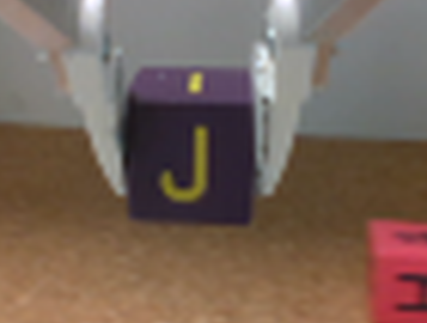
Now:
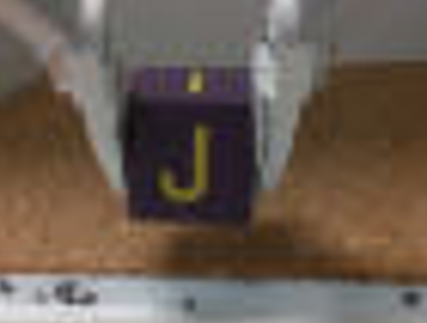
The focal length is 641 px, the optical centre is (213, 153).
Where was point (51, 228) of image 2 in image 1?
out of view
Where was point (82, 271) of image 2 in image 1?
out of view
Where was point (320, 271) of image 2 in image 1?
out of view
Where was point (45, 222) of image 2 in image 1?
out of view
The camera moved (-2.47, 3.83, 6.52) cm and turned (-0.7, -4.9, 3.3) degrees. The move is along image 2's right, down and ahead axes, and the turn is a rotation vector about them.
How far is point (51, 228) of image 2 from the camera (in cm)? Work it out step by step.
Same point in image 1: out of view, so can't triangulate
Estimated depth ~ 22.7 cm
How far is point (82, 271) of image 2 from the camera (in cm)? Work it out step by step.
Same point in image 1: out of view, so can't triangulate
Estimated depth ~ 19.9 cm
